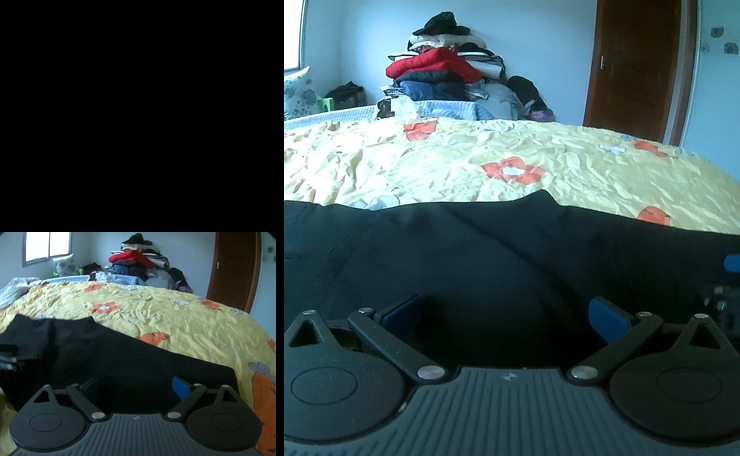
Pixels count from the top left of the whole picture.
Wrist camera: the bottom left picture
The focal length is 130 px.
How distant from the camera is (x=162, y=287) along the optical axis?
170.3 cm

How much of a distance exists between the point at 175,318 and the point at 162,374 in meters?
0.210

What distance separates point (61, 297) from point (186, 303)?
1.728 feet

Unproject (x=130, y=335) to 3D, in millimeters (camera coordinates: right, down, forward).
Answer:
(-14, -25, 254)

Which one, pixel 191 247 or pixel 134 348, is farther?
pixel 191 247

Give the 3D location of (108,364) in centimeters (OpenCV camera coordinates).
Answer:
(-4.1, 2.3, 18.0)

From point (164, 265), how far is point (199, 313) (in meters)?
1.828

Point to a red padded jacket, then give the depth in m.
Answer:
[130,257], 1.497 m

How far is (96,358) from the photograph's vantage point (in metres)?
0.188

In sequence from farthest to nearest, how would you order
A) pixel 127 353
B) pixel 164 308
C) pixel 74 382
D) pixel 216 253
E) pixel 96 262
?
pixel 96 262
pixel 216 253
pixel 164 308
pixel 127 353
pixel 74 382

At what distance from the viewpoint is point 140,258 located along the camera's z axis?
154.7 centimetres

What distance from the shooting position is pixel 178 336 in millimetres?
256

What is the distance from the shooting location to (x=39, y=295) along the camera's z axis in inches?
20.81

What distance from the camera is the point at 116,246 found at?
6.748 feet

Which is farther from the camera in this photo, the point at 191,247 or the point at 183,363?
the point at 191,247

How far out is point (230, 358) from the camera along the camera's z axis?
201 millimetres

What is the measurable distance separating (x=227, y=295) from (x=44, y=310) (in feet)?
8.445

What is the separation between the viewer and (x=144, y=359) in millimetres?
189
